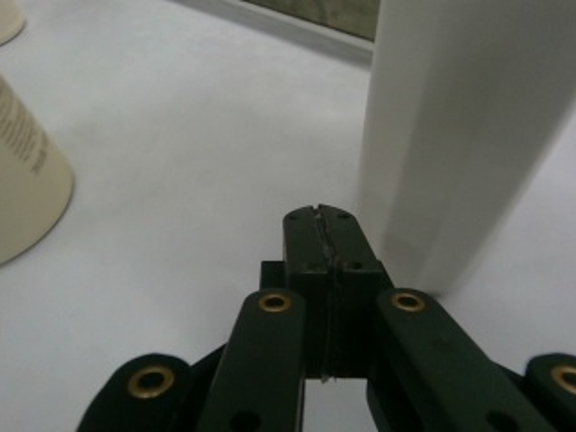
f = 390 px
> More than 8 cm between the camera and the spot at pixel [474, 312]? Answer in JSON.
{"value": true}
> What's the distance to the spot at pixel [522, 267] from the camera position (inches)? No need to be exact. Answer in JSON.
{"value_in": 6}
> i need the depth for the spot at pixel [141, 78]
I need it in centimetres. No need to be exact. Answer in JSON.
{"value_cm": 24}
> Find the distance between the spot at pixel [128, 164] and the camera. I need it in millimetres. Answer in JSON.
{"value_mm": 200}
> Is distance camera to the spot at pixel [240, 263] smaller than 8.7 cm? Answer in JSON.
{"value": false}
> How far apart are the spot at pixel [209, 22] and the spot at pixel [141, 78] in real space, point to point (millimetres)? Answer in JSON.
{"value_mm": 67}
